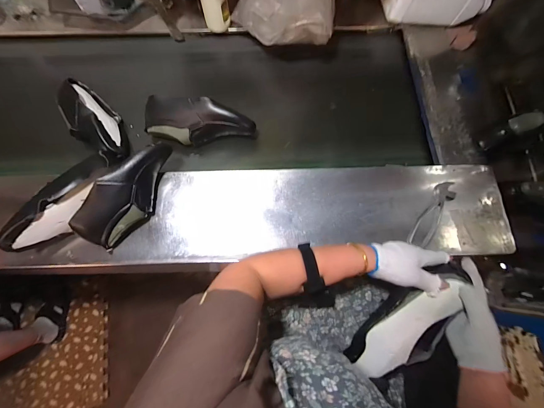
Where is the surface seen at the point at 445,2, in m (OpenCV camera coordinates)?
(0.495, -0.573, 0.731)

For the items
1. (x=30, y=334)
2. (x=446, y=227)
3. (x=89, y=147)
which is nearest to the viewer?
(x=446, y=227)

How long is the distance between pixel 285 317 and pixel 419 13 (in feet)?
2.987

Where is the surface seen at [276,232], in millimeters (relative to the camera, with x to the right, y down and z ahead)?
(12, 70, 622)

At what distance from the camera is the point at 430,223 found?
62.2 centimetres

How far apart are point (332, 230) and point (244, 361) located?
438mm

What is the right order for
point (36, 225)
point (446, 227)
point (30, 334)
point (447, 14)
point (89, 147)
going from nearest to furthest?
point (36, 225), point (446, 227), point (89, 147), point (447, 14), point (30, 334)

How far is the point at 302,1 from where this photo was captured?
0.605 m

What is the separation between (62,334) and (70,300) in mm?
152

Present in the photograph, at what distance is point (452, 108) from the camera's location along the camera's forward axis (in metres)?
0.714

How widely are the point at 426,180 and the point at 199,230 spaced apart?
1.903 feet

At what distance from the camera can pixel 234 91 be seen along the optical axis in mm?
807

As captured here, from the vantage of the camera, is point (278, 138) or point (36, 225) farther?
point (278, 138)

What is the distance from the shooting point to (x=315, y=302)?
0.521 metres

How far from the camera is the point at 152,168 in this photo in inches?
23.04

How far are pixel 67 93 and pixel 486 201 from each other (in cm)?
110.7

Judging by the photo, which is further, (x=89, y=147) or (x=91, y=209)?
(x=89, y=147)

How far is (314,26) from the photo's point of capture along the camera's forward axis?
62.8 cm

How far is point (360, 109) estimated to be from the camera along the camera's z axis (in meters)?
0.742

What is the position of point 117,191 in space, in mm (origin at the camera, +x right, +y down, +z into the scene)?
(-324, -26, 544)

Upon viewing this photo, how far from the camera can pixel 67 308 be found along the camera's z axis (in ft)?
4.143

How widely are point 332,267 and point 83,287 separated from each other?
1.412 meters

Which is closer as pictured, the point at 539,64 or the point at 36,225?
the point at 36,225
